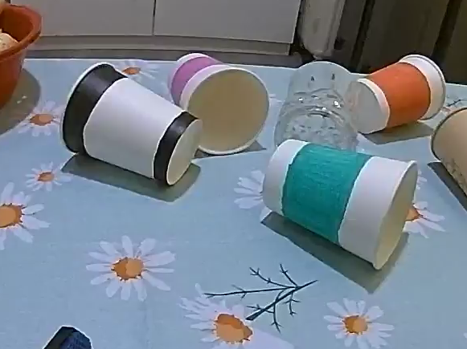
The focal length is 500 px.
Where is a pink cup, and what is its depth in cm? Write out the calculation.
Location: (220, 106)
Edge pixels: (200, 151), (229, 64)
Size in pixels = √((229 − 200)² + (151 − 64)²) = 92 px
Actual size ≈ 7.6 cm
Depth = focal length × actual size / size in pixels = 500 × 7.6 / 92 = 41.3 cm
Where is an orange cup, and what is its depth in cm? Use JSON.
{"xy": [399, 94], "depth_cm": 47.6}
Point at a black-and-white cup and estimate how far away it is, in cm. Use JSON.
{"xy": [129, 133], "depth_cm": 34.0}
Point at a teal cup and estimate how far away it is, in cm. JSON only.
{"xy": [341, 199], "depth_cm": 31.3}
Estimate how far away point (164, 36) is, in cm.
163.1
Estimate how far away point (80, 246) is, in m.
0.303
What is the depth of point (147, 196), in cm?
35.6
